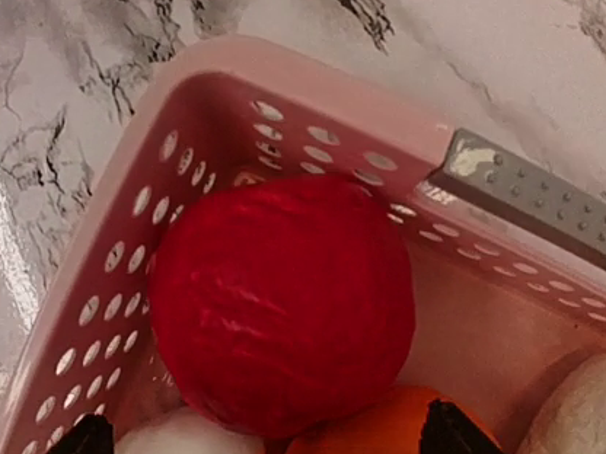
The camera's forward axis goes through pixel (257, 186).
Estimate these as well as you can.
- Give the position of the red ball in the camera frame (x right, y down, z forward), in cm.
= 0.6, 2.6, 10.8
